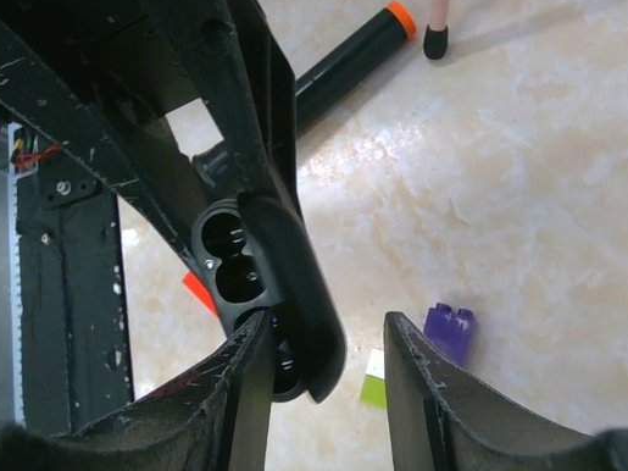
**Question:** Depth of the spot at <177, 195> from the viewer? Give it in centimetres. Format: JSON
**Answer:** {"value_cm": 17.7}

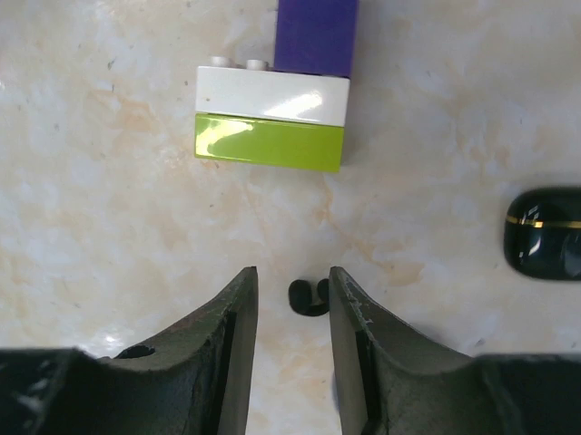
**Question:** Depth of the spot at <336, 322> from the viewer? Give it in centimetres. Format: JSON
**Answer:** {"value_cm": 11.4}

